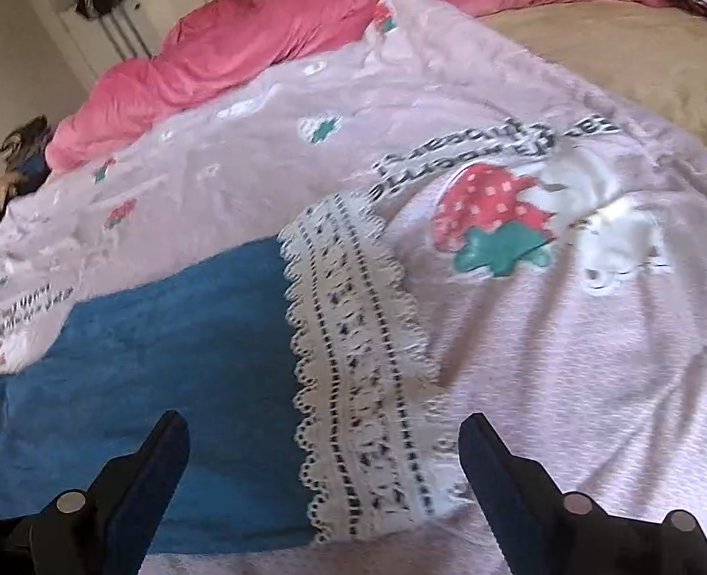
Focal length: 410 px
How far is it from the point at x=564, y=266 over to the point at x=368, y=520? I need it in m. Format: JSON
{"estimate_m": 0.156}
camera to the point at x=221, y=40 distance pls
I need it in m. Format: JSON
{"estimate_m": 0.756}
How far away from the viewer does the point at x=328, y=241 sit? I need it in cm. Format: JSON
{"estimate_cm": 25.6}
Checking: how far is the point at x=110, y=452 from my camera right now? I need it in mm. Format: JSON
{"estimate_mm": 207}
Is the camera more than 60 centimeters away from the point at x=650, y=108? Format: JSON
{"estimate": false}
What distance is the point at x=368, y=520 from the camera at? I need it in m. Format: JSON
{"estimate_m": 0.147}
